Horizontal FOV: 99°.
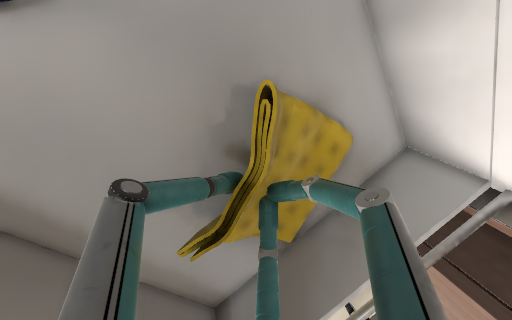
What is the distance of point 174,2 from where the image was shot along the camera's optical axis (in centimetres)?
14.7

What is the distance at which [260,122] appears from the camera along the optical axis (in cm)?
13.9

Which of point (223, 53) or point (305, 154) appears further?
point (305, 154)

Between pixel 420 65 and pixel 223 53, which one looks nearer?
pixel 223 53

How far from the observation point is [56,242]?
19.2 centimetres

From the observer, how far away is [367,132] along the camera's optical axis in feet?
0.855

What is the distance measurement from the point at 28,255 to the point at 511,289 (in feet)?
1.549

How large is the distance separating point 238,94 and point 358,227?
8.40 inches

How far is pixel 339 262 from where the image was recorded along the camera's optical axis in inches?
9.99

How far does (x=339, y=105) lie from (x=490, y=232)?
10.24 inches

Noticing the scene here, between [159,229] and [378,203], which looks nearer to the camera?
[378,203]

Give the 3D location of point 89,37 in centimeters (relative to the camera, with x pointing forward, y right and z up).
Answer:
(14.0, -10.8, 7.9)

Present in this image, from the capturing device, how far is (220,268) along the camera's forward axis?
0.279m

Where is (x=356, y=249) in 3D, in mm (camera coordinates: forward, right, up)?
(252, 117, -104)

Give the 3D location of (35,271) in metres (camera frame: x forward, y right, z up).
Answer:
(0.173, -0.176, -0.089)

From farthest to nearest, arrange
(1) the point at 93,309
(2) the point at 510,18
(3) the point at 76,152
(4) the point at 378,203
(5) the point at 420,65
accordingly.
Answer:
(5) the point at 420,65
(3) the point at 76,152
(2) the point at 510,18
(4) the point at 378,203
(1) the point at 93,309

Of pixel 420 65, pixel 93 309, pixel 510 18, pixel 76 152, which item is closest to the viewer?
pixel 93 309

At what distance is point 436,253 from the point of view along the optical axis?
210mm

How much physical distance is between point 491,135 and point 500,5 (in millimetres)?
109

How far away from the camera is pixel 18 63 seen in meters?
0.135

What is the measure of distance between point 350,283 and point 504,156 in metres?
0.183

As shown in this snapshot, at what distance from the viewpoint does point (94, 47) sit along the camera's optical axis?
0.143 meters

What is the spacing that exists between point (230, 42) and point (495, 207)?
0.285 m
